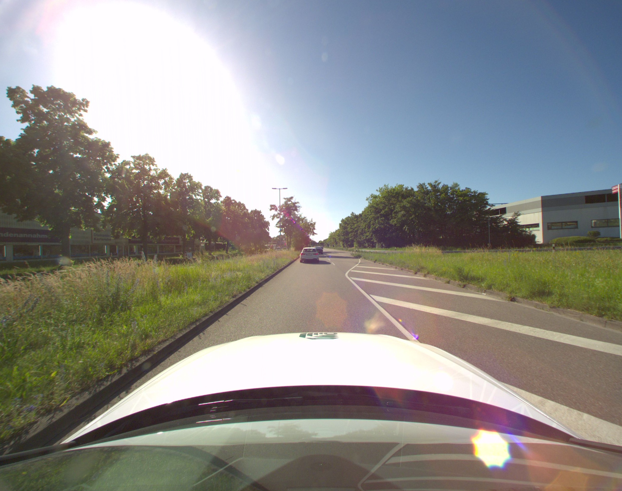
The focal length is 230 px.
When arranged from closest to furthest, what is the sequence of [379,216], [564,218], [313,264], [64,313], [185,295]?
[64,313]
[185,295]
[313,264]
[564,218]
[379,216]

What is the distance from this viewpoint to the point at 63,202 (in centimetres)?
2088

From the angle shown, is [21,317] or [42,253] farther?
[42,253]

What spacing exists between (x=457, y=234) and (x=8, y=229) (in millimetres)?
58013

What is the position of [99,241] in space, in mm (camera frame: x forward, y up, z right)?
(34422, 457, -31911)

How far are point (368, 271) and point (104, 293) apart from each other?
38.6 ft

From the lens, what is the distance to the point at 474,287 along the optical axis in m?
7.85

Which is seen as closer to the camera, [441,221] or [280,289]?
[280,289]

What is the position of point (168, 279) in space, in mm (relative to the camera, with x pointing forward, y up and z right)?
(6504, -984, -4098)

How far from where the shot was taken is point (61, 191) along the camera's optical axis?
74.8ft

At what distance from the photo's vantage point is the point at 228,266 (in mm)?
11727

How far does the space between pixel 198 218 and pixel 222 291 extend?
41.7 m

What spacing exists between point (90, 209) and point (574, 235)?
6062cm

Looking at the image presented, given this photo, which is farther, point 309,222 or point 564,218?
point 309,222

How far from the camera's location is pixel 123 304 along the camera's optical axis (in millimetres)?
4497

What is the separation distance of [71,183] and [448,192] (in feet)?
158

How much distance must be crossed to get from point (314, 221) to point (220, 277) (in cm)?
6375

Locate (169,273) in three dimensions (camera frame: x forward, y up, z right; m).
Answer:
(6.32, -0.80, -3.97)

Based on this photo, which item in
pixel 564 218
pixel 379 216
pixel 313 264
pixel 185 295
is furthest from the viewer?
pixel 379 216

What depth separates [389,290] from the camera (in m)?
7.82

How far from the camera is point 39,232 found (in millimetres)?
27155

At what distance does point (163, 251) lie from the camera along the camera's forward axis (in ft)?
162

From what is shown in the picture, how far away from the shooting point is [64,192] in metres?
22.1
